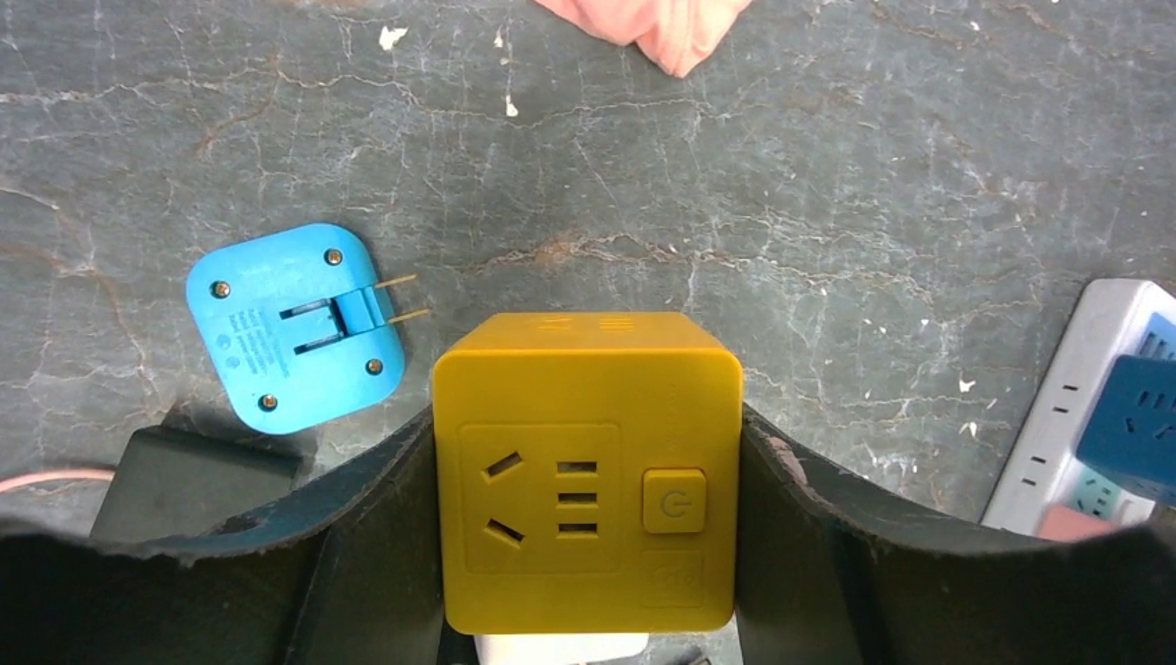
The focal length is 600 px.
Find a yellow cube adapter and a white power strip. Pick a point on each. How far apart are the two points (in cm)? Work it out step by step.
Yellow cube adapter: pixel (590, 401), depth ≈ 11.2 cm
White power strip: pixel (1121, 304), depth ≈ 30.7 cm
Difference across the image ≈ 27.4 cm
Depth difference = 30.7 - 11.2 = 19.5 cm
Total distance = sqrt(difference across the image^2 + depth difference^2) = sqrt(27.4^2 + 19.5^2) = 33.6 cm
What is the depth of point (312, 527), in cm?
7.2
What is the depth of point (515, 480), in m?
0.114
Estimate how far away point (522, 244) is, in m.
0.233
